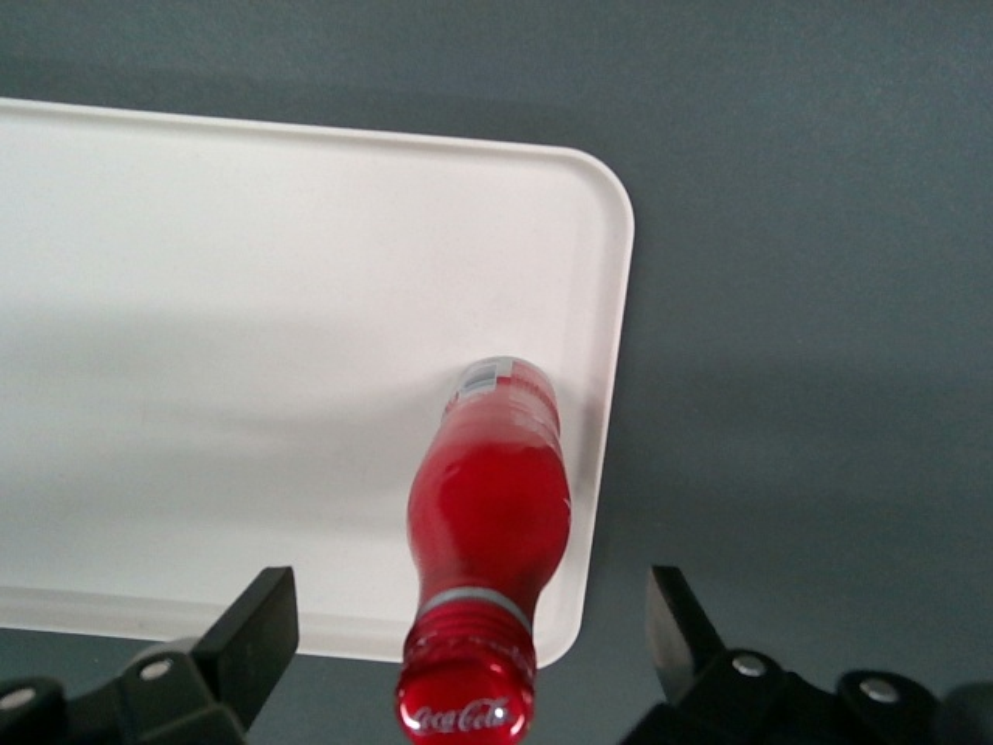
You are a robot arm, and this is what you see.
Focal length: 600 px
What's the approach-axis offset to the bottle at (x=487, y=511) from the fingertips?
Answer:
7 millimetres.
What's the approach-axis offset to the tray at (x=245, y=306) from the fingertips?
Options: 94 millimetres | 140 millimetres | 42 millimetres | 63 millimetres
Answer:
140 millimetres
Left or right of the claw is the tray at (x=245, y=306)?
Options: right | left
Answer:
left
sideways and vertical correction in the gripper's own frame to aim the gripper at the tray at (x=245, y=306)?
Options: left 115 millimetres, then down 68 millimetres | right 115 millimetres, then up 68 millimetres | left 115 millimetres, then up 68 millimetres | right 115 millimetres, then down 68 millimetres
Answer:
left 115 millimetres, then up 68 millimetres
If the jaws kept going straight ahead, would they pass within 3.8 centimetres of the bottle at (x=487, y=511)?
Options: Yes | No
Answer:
Yes
